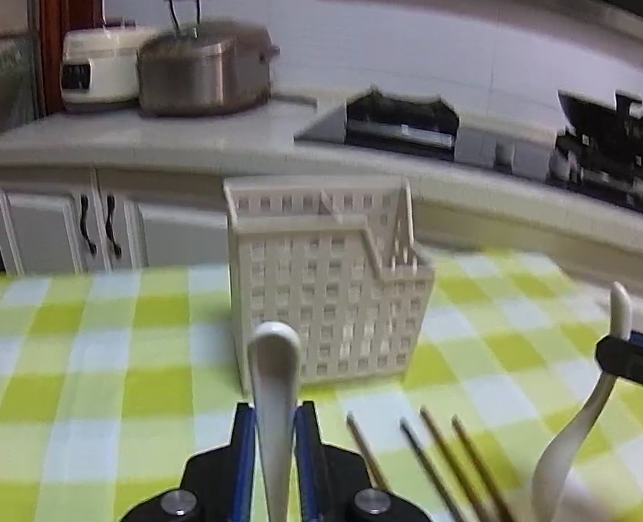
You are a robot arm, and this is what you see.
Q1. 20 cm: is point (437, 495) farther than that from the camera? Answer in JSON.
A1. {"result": true}

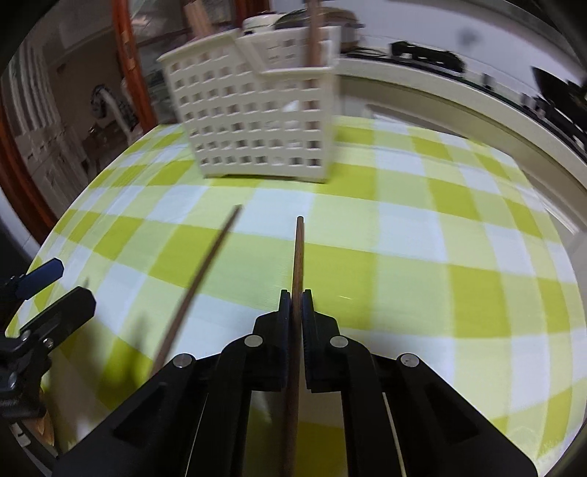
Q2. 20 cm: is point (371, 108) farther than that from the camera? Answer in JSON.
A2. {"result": true}

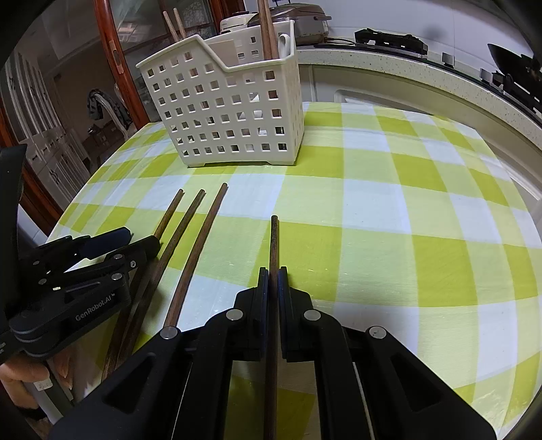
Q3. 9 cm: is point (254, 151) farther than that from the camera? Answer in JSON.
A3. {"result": true}

